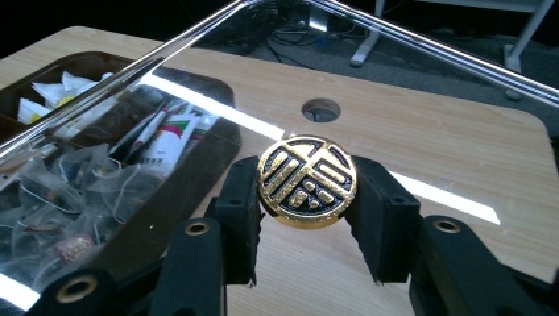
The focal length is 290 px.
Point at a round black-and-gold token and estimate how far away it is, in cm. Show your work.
Pixel: (307, 174)
Opposite edges: (307, 136), (307, 228)
Span in the image = 228 - 136 = 92 px
Actual span: about 3.1 cm
Distance = focal length * actual span / span in the image = 290 * 3.1 / 92 = 9.8 cm
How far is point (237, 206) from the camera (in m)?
0.071
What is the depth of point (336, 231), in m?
0.254
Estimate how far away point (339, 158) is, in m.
0.094
